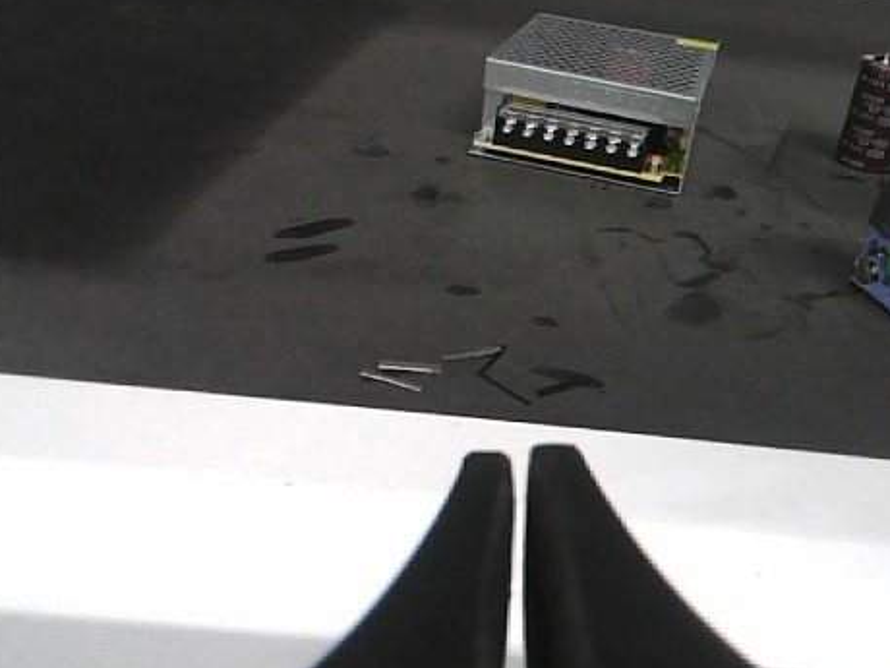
The along-axis distance from the fingertips to the white ledge at [117, 492] works out to 68 mm.
In the left-right direction, the white ledge at [117, 492] is displaced from the claw by 81 mm left.
